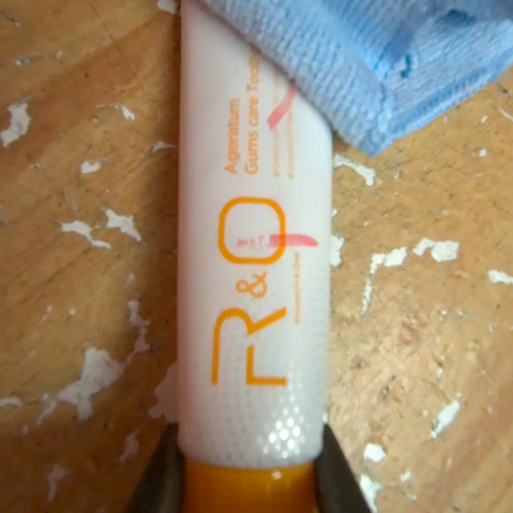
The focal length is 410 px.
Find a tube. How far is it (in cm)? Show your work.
Location: (254, 136)
Edges: (177, 291), (329, 293)
Size in pixels = √((329 - 177)² + (293 - 291)²) = 152 px
Physical size ≈ 3.3 cm
Distance from the camera = focal length · physical size / size in pixels = 410 · 3.3 / 152 = 8.9 cm
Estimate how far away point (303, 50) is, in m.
0.091
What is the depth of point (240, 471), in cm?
7.6
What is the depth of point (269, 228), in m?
0.086
